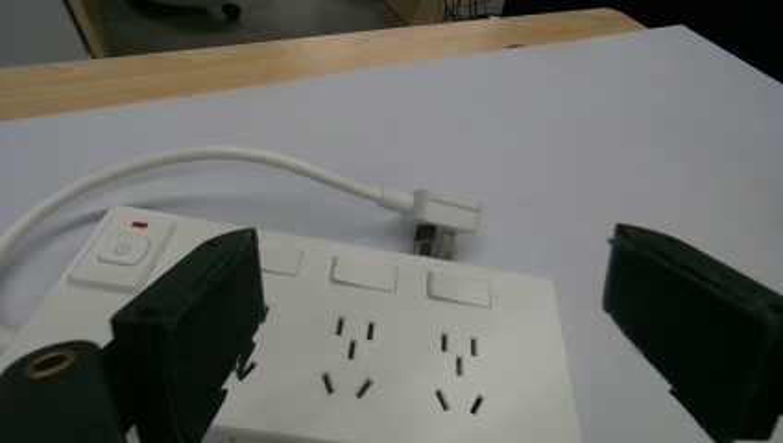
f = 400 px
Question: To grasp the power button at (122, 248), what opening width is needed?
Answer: 0.7 in

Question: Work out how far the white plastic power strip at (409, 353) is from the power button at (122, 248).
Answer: 5.1 in

